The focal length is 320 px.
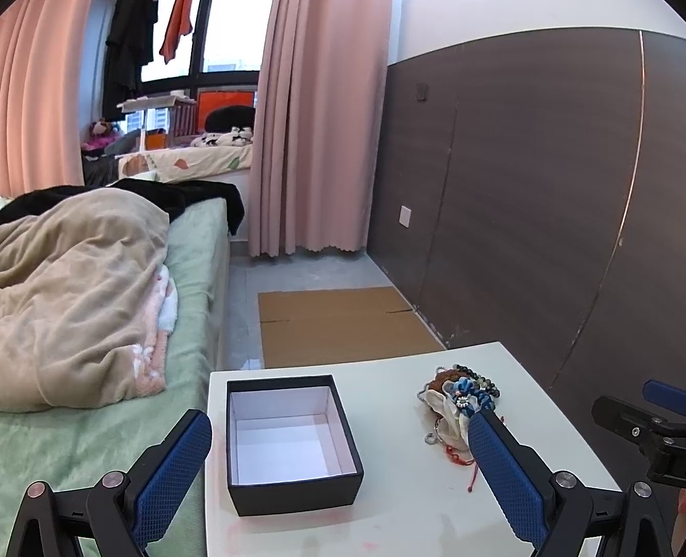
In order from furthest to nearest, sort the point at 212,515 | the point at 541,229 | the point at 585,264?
the point at 541,229, the point at 585,264, the point at 212,515

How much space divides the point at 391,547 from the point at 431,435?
138 mm

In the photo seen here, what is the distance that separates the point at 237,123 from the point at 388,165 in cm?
87.9

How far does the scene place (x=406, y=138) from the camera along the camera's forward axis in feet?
4.684

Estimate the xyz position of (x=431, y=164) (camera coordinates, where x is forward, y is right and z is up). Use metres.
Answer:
(1.245, 0.369, 0.486)

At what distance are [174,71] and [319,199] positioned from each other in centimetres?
174.9

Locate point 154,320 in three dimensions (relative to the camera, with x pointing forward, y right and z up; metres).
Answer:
(0.410, -0.279, -0.054)

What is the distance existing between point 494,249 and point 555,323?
320 mm

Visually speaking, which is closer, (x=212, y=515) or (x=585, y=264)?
(x=212, y=515)

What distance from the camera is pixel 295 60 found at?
4.215ft

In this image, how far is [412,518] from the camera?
0.216m

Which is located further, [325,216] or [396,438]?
[325,216]

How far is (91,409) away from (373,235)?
172.9 cm

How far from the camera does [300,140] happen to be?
151.3cm

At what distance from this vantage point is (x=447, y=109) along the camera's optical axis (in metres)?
1.097

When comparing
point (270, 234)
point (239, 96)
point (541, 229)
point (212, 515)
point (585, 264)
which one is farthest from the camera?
point (239, 96)

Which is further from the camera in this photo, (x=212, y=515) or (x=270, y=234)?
(x=270, y=234)

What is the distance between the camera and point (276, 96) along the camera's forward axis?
4.399ft

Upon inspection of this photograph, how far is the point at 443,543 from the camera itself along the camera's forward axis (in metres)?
0.191

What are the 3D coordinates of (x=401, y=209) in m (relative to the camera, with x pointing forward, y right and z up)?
(1.527, 0.285, 0.343)

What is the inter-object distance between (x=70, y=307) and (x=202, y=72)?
2.461 metres

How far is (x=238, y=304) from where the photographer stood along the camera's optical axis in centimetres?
133.9

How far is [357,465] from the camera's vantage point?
0.212 meters
